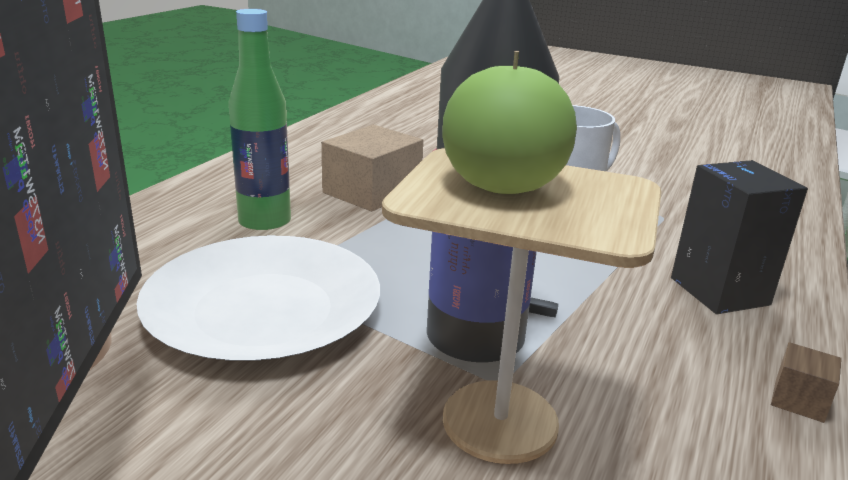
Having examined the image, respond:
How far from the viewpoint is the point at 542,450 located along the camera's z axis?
498 mm

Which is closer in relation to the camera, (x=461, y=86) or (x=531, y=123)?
(x=531, y=123)

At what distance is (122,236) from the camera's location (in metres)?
0.45

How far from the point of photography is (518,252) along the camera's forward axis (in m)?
0.46

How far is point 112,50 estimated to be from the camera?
4746 mm

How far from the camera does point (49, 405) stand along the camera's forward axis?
1.144ft

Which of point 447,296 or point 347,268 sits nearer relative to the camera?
point 447,296

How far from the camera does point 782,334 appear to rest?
25.76 inches

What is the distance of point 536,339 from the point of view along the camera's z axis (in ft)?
2.06

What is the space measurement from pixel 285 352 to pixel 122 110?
3.45 metres

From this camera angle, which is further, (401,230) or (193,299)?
(401,230)

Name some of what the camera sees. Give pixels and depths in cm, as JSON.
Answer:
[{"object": "cube", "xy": [807, 382], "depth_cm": 54.1}, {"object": "box", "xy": [368, 164], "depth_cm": 82.7}]

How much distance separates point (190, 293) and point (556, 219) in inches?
15.17

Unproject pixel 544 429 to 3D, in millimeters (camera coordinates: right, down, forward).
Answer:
(87, 137, 515)

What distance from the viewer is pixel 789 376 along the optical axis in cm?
54.6

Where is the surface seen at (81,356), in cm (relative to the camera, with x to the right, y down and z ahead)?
(-18.7, 6.3, 38.8)

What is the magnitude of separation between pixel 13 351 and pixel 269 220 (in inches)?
19.13

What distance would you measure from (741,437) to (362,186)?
490mm
